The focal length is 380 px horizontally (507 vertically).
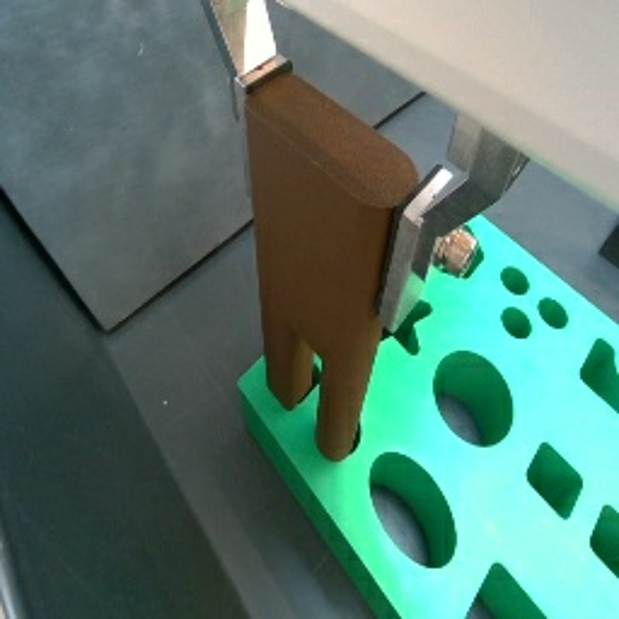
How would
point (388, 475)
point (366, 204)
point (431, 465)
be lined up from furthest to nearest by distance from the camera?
point (388, 475) → point (431, 465) → point (366, 204)

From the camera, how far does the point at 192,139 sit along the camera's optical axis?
0.35 meters

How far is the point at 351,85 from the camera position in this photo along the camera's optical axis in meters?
0.44

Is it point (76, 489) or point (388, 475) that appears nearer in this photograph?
point (76, 489)

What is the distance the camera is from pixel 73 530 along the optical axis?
148mm

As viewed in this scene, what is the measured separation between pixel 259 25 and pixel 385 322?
91 mm

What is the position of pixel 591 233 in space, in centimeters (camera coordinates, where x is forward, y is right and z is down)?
(39.9, 30.8, -6.3)

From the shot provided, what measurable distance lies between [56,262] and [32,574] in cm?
23.0

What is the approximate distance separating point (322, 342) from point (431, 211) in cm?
7.2

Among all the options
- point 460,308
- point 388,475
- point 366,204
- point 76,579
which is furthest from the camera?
point 460,308

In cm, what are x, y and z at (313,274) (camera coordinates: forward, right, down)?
(14.6, 0.4, -1.1)

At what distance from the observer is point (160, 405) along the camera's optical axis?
0.983ft

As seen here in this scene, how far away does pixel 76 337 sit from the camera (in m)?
0.27

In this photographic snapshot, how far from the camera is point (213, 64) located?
1.155 ft

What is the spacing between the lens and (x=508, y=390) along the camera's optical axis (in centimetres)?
25.8

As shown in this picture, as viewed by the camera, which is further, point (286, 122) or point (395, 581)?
point (395, 581)

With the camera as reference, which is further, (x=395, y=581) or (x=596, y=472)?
(x=596, y=472)

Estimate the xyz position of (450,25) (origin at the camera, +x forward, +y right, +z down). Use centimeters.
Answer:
(6.6, 2.6, -3.8)

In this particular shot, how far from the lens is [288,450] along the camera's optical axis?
23.5cm

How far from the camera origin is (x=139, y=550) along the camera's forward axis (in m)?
0.18

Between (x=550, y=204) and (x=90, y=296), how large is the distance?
1.549 ft

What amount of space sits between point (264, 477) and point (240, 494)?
0.75 inches

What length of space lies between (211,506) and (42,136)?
0.811ft
